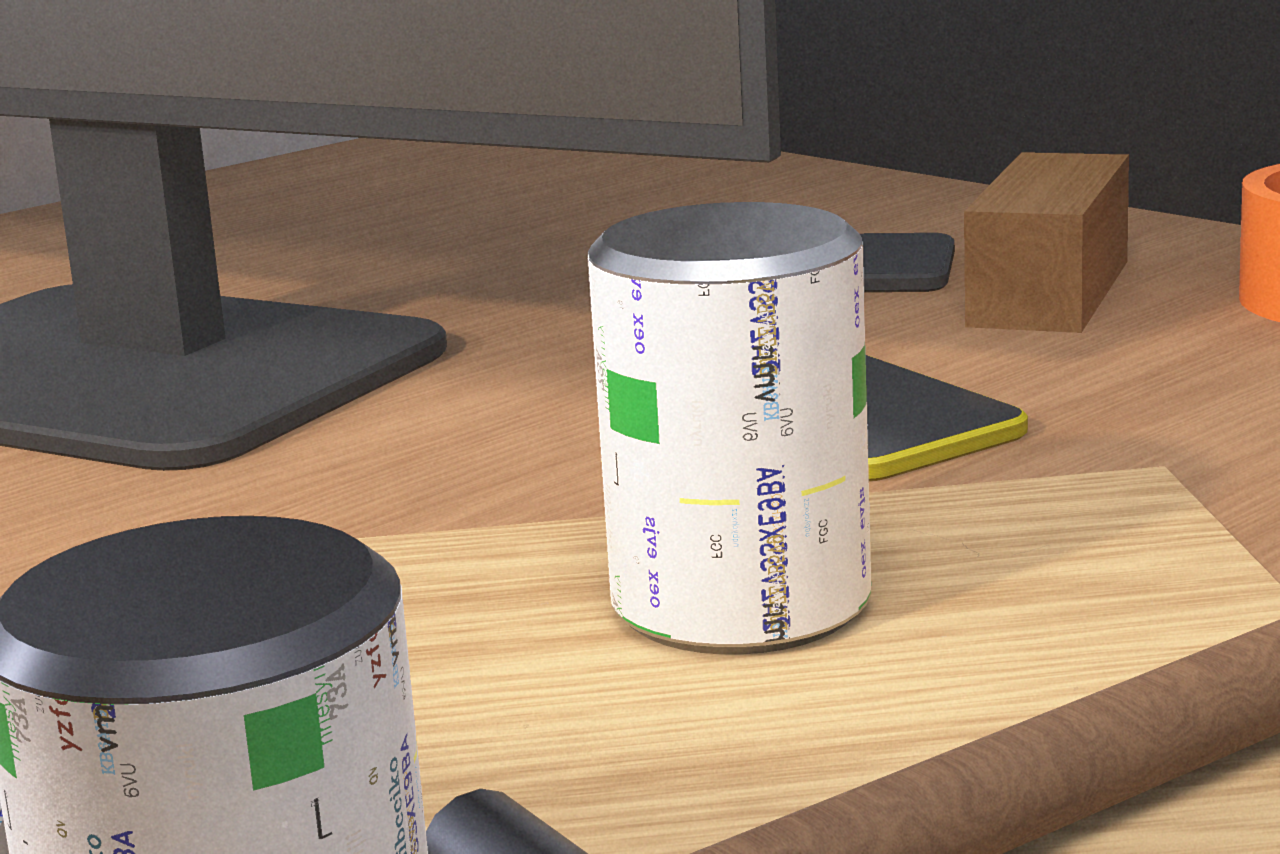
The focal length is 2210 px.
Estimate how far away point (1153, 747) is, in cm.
50.0
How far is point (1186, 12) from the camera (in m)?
1.01
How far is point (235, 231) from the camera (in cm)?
111.9
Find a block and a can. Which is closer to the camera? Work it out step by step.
Block: pixel (1046, 242), depth ≈ 86.2 cm
Can: pixel (733, 424), depth ≈ 57.5 cm
Comparison: 57.5 < 86.2
Answer: can
